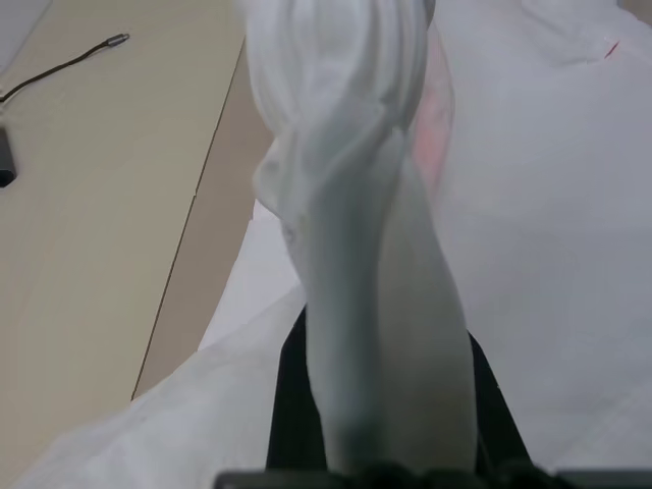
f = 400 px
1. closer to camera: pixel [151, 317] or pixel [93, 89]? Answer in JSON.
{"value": "pixel [151, 317]"}
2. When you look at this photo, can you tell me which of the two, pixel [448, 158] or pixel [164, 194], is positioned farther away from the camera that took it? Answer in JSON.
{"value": "pixel [164, 194]"}
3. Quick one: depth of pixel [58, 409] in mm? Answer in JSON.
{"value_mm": 274}
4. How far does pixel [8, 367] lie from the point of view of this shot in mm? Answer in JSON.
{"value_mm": 314}
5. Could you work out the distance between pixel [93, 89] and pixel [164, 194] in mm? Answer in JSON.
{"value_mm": 240}
